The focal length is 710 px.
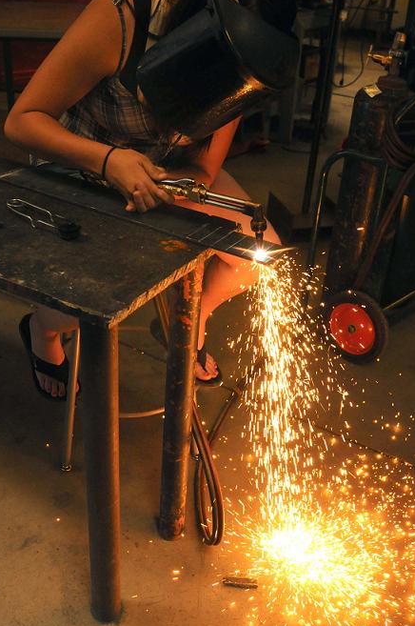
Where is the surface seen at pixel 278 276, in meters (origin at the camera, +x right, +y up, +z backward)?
(0.32, 0.16, -3.18)

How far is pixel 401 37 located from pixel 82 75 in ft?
3.95

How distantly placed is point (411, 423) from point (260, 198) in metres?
1.97

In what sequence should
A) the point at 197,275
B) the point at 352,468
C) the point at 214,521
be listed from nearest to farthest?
the point at 197,275 < the point at 214,521 < the point at 352,468

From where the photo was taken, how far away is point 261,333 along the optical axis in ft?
8.98

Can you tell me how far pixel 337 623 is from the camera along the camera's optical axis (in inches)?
63.7

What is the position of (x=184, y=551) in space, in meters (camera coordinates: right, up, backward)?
(-0.06, -0.59, -1.77)

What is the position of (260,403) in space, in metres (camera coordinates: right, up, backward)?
(0.17, -0.30, -2.32)

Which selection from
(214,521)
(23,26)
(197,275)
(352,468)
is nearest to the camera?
(197,275)

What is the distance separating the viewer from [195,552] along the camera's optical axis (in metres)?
1.77

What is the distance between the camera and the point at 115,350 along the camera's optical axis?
128 cm

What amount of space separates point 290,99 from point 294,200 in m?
1.20

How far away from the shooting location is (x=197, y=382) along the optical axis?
2.32 m

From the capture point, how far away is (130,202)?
5.30 ft

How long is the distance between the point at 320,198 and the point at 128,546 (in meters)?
1.35

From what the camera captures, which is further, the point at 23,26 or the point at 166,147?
the point at 23,26

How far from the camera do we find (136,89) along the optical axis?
1823 mm

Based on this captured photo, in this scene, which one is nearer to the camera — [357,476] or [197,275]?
[197,275]

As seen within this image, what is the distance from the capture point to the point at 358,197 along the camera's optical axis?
246 cm

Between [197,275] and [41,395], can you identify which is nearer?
[197,275]

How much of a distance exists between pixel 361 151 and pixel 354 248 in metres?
0.35

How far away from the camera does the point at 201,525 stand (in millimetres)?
1818

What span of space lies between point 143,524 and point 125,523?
0.15 feet
